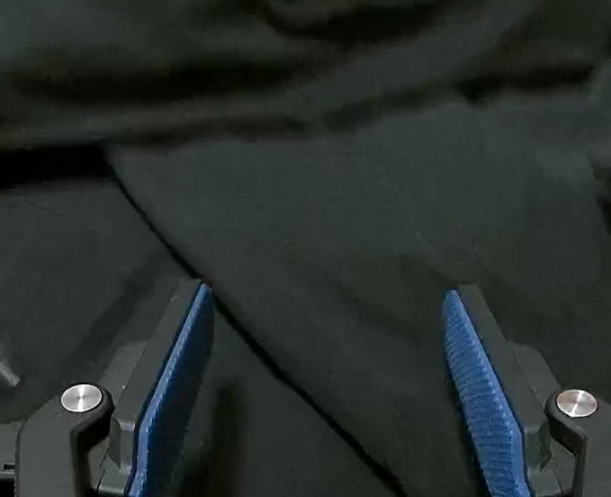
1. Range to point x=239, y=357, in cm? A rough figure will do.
15 cm
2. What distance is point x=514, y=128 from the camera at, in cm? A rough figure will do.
19 cm
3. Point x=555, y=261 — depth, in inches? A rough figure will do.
6 in
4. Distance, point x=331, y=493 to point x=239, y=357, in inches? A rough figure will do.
2 in
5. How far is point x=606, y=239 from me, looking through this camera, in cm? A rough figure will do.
14 cm
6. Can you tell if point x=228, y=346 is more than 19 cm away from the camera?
No
